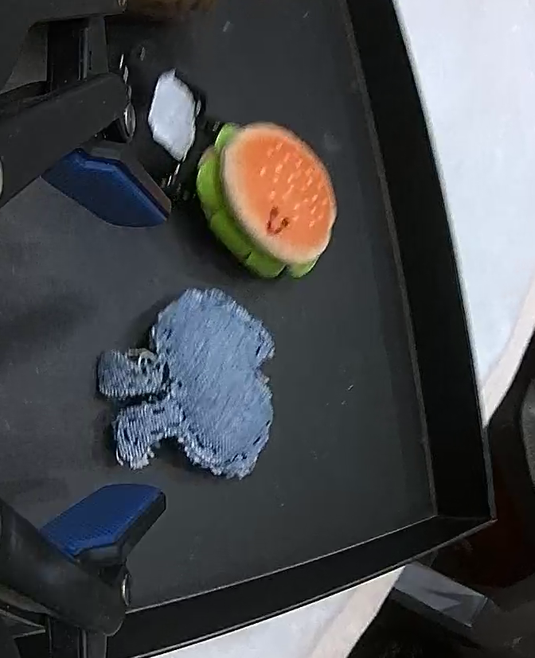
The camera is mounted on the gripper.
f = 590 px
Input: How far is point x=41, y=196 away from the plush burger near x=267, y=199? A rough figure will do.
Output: 79 millimeters
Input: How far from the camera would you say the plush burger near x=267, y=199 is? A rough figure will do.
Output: 206 millimeters
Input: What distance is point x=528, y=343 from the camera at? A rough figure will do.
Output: 375 millimeters
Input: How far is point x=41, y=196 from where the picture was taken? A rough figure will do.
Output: 192 millimeters
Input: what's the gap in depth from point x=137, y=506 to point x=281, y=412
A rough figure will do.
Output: 118 millimeters
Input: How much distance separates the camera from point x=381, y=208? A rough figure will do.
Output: 285 millimeters
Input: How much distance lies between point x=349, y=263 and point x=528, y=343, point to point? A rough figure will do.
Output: 181 millimeters
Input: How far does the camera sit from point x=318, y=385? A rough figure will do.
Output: 244 millimeters
